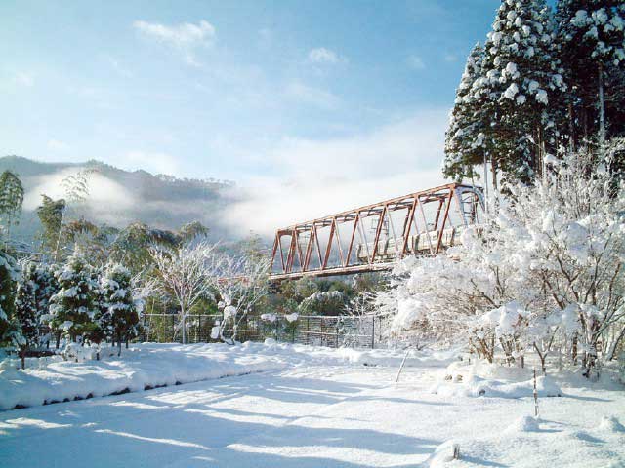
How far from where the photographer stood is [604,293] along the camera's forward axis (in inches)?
347

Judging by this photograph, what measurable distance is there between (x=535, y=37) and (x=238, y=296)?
18.9 metres

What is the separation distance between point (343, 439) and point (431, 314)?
437 cm

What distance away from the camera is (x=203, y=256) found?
23.2 m

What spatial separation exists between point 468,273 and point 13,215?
16747mm

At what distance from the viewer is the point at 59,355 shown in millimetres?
12766

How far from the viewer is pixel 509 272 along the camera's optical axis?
890cm

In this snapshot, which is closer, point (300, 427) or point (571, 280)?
point (300, 427)

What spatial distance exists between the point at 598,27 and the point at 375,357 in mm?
13554

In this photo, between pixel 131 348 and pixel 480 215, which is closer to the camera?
pixel 480 215

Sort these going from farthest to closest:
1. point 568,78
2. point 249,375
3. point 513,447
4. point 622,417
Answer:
point 568,78 → point 249,375 → point 622,417 → point 513,447

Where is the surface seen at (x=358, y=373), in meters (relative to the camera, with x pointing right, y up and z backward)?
(1.27, -3.83, -11.64)

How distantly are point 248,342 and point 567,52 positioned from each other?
16.5 metres

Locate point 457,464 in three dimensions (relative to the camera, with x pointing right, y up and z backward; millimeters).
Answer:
(1352, -2153, -3971)

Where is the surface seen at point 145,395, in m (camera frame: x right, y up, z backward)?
(-3.40, -3.30, -8.70)

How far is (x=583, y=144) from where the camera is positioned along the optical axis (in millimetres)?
16125

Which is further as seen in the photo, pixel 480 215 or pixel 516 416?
pixel 480 215

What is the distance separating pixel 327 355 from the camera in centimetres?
1508

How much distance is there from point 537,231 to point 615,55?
10.6m

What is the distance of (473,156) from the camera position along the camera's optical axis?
1861 centimetres

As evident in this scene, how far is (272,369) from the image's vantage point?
41.4 ft

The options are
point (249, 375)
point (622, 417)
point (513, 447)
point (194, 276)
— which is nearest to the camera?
point (513, 447)

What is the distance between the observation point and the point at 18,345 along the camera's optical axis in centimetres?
1035
